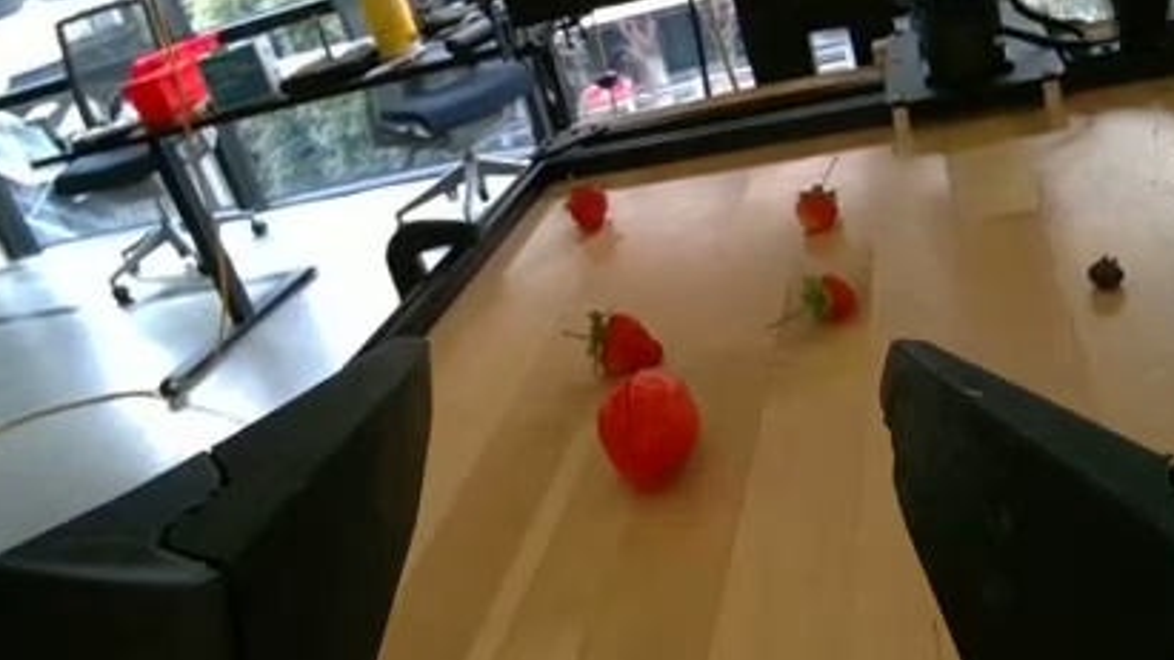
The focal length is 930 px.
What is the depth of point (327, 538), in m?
0.07
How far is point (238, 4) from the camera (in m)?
3.55
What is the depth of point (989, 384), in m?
0.09
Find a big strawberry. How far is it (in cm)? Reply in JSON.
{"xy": [649, 412], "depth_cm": 40.3}
